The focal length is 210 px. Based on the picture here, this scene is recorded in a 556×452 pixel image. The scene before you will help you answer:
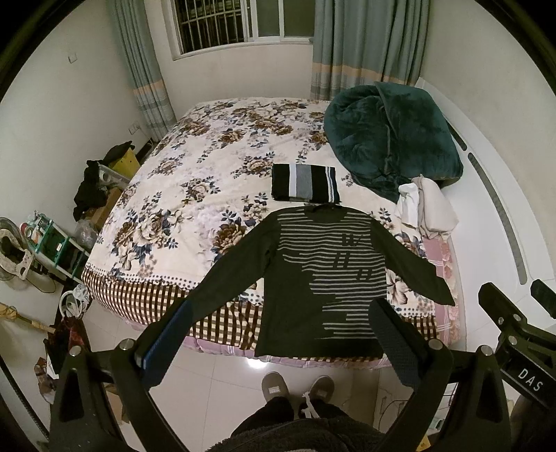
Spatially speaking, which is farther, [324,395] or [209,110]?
[209,110]

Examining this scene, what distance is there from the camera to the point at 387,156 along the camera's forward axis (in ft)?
3.399

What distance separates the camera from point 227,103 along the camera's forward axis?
171.8 centimetres

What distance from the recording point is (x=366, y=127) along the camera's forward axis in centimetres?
107.1

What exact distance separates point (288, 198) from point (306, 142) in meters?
0.522

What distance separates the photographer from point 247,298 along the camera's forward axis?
77.2 cm

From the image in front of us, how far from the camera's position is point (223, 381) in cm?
102.6

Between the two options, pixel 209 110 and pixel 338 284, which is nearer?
pixel 338 284

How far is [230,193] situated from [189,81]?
1822 millimetres

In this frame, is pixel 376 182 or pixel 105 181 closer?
pixel 376 182

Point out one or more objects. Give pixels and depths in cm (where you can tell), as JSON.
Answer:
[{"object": "dark green plush blanket", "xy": [389, 136], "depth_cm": 103.1}, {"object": "dark long-sleeved sweater", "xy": [323, 278], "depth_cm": 82.5}, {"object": "shelf", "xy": [49, 240]}, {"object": "floral bed", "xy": [195, 181], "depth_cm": 115.4}]

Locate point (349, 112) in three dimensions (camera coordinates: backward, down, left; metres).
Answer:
(-1.103, -0.768, -0.432)

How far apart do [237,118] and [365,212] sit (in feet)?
4.128

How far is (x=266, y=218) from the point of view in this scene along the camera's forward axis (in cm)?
98.6

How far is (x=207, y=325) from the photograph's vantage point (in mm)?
708

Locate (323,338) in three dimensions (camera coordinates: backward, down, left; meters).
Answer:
(-0.703, 0.363, -0.158)

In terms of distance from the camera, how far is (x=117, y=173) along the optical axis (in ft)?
5.482

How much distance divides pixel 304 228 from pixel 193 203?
1.935 feet
